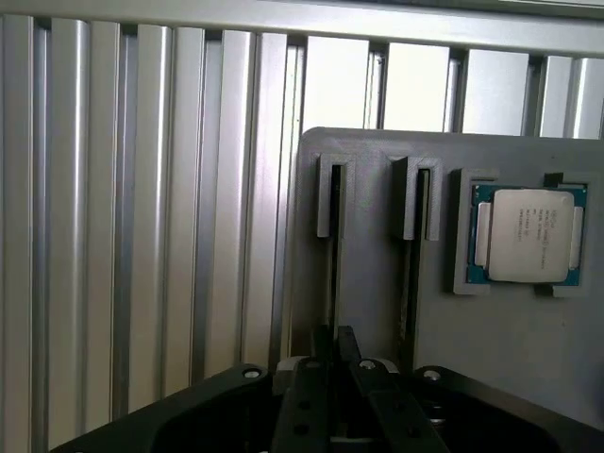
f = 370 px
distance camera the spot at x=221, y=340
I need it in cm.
Approx. 18.3 centimetres

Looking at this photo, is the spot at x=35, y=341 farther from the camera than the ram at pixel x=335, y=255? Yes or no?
Yes

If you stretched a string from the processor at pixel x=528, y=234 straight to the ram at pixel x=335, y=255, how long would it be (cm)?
Approx. 8.5 centimetres

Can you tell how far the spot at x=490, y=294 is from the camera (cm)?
Approx. 17.6 centimetres

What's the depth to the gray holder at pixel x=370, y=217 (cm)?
Approx. 17.1 centimetres

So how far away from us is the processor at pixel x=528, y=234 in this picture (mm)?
Approx. 160 millimetres

